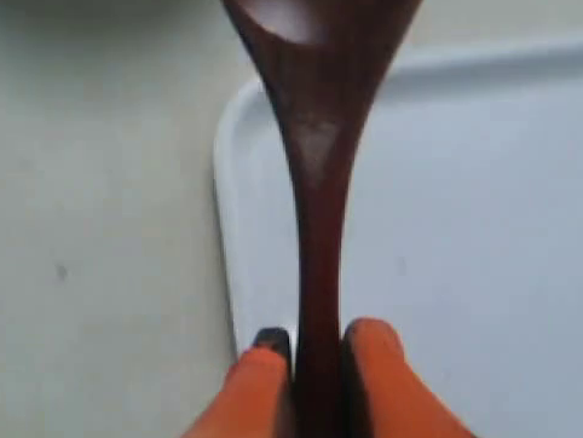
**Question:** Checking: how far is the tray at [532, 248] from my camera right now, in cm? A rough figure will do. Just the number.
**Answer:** 26

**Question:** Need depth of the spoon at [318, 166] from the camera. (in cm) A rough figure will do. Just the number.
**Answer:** 10

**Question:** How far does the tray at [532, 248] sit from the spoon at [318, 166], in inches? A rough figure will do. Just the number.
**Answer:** 8

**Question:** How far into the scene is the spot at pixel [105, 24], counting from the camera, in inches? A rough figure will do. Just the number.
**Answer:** 9

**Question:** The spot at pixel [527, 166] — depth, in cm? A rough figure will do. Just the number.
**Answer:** 26

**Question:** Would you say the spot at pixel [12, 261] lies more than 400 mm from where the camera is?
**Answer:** no

